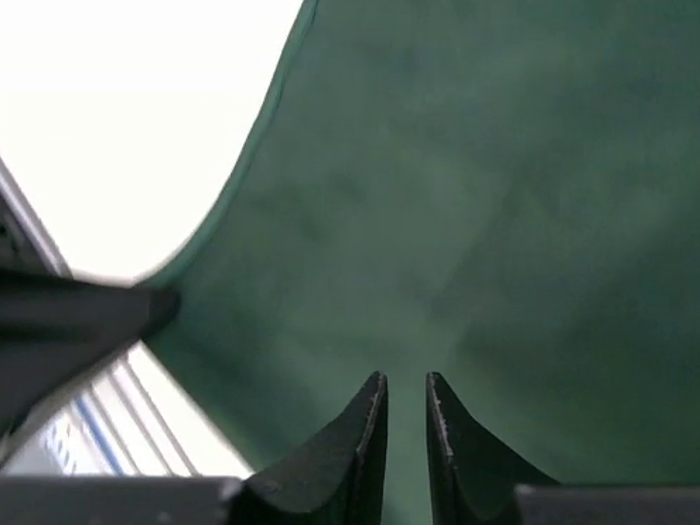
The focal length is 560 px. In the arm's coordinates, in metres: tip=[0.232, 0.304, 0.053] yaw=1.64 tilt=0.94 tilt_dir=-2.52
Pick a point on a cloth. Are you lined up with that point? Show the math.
Cloth: pixel (596, 193)
Spot straight below the gripper: (474, 363)
Gap right in the image ≈ 0.038 m
Gap up in the image ≈ 0.052 m
Image right, in the arm's axes = (cos(yaw), sin(yaw)) = (cos(1.64), sin(1.64)) = (-0.069, 0.998)
Image up, in the arm's axes = (-sin(yaw), cos(yaw)) = (-0.998, -0.069)
Move = gap right × image right + gap up × image up = 0.038 × (-0.069, 0.998) + 0.052 × (-0.998, -0.069) = (-0.055, 0.034) m
New position = tip + move = (0.232, 0.304) + (-0.055, 0.034) = (0.177, 0.338) m
Length of the move = √((-0.055)² + 0.034²) = 0.065 m
Lined up (within 0.02 m)? 0.065 ≥ 0.02, so no
